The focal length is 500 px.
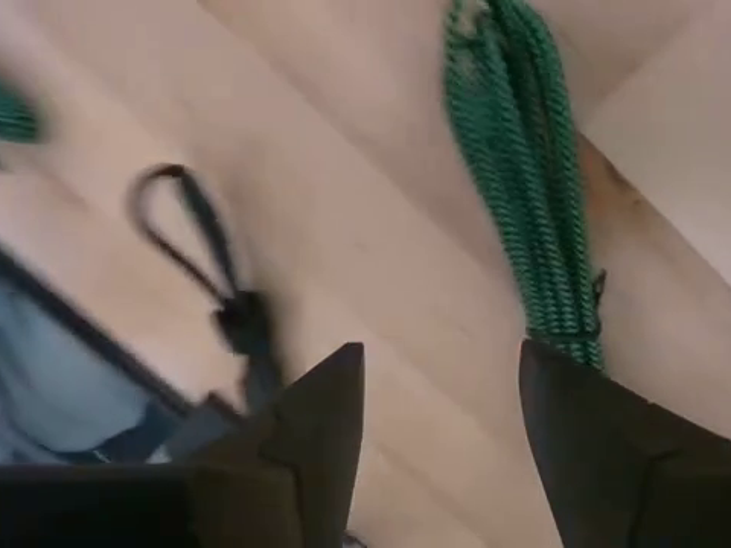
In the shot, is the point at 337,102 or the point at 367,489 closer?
the point at 337,102

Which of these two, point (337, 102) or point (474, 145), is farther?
point (337, 102)

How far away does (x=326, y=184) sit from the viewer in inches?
5.85

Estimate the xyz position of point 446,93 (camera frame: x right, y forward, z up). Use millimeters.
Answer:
(20, 117, 44)

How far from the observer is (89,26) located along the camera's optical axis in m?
0.156

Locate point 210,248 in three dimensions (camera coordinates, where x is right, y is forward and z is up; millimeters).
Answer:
(-51, 166, 8)

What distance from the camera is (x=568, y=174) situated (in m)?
0.109

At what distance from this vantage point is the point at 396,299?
158mm

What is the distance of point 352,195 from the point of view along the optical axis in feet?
0.482

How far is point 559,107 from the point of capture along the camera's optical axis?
105mm

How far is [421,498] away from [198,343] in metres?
0.111

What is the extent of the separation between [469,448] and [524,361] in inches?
3.43

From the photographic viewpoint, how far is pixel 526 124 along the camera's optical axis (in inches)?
4.28

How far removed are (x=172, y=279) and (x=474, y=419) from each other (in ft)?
0.409

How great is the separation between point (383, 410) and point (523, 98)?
0.121 m

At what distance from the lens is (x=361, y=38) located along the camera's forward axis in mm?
125

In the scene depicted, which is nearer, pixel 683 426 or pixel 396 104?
pixel 683 426
